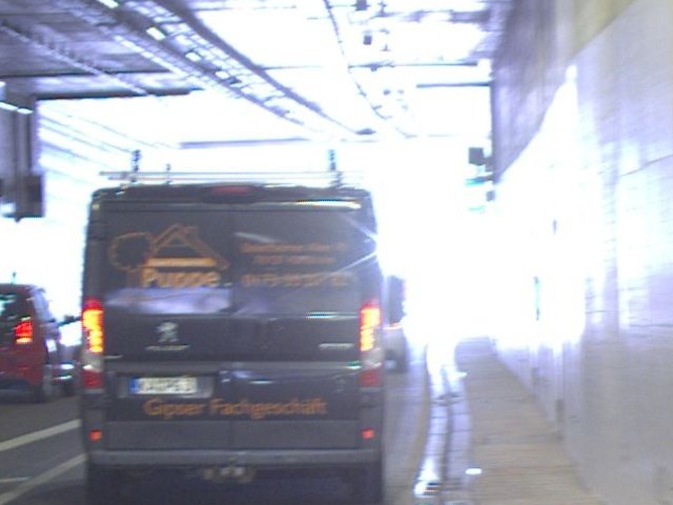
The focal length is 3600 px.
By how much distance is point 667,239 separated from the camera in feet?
67.1

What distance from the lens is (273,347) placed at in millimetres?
23138

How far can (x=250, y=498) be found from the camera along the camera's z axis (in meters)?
25.0

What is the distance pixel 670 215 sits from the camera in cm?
2037

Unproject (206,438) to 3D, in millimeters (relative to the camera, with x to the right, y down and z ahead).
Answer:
(-830, 1179, 23096)

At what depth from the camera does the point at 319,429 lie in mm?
23129

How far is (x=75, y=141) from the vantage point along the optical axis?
7049 cm

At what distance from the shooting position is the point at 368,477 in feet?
77.5

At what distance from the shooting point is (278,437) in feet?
76.0

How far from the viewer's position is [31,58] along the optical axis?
5823cm
